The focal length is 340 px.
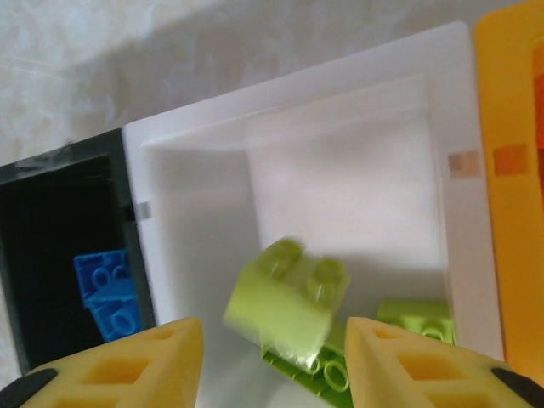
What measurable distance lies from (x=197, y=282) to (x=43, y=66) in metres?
0.245

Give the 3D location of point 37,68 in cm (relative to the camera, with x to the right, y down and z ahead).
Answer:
(-19.4, -11.6, 27.4)

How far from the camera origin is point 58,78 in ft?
0.869

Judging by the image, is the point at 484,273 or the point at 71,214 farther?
the point at 71,214

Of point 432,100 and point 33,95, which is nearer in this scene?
point 432,100

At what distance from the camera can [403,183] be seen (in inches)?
6.40

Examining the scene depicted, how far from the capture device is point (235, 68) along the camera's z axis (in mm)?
194

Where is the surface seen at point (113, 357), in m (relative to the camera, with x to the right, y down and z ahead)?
(-0.033, 0.031, 0.070)

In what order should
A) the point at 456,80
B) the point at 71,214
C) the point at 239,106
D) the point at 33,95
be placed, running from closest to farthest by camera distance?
the point at 456,80
the point at 239,106
the point at 71,214
the point at 33,95

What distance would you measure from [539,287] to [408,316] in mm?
82

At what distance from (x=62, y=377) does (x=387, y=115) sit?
14.4 centimetres

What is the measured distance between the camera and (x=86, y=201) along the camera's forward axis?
21.6 centimetres

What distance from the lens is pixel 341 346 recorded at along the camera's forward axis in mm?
161

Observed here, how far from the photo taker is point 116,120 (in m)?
0.242

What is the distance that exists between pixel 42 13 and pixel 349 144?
10.59 inches

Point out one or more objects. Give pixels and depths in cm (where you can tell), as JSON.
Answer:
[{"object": "lime green lego", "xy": [285, 307]}, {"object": "white bin", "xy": [340, 170], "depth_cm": 17.5}]

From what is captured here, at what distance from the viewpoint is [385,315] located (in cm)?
16.1

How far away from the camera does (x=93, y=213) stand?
8.70 inches
